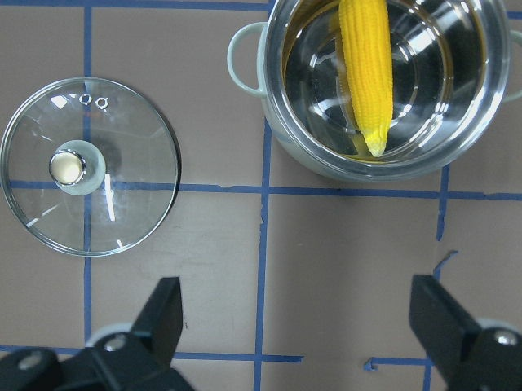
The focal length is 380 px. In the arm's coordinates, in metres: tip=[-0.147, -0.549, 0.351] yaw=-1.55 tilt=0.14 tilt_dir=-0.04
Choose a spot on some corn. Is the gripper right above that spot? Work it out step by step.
Corn: at (363, 18)
Spot straight below the gripper: (280, 206)
Error right in the picture ≈ 0.086 m
Error up in the picture ≈ 0.203 m
Picture right, in the arm's axes = (cos(yaw), sin(yaw)) = (cos(-1.55), sin(-1.55)) = (0.021, -1.000)
Picture up, in the arm's axes = (-sin(yaw), cos(yaw)) = (1.000, 0.021)
Move = error right × picture right + error up × picture up = 0.086 × (0.021, -1.000) + 0.203 × (1.000, 0.021) = (0.205, -0.082) m
Goal = tip + move = (-0.147, -0.549) + (0.205, -0.082) = (0.058, -0.631) m
Distance to move = √(0.205² + (-0.082)²) = 0.221 m
Lined up (within 0.02 m)? 0.221 ≥ 0.02, so no
